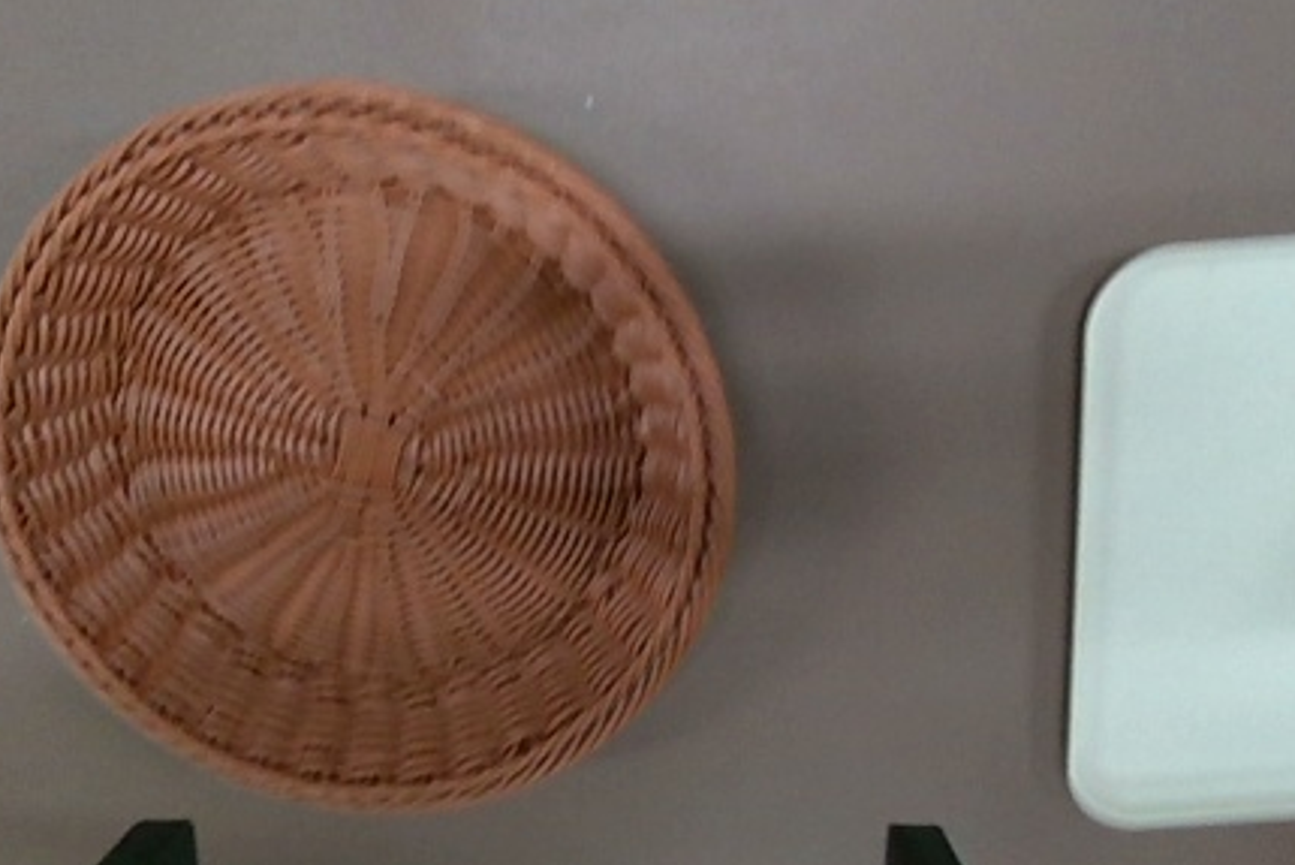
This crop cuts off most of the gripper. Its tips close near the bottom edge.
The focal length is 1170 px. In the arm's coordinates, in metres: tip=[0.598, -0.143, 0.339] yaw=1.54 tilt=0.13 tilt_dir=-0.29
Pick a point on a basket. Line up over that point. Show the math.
Basket: at (359, 450)
Spot straight below the gripper: (627, 373)
Error right in the picture ≈ -0.113 m
Error up in the picture ≈ -0.033 m
Picture right, in the arm's axes = (cos(yaw), sin(yaw)) = (cos(1.54), sin(1.54)) = (0.031, 1.000)
Picture up, in the arm's axes = (-sin(yaw), cos(yaw)) = (-1.000, 0.031)
Move = error right × picture right + error up × picture up = -0.113 × (0.031, 1.000) + (-0.033) × (-1.000, 0.031) = (0.029, -0.114) m
New position = tip + move = (0.598, -0.143) + (0.029, -0.114) = (0.627, -0.257) m
Length of the move = √(0.029² + (-0.114)²) = 0.118 m
Lined up before the move (within 0.02 m)? 0.118 ≥ 0.02, so no
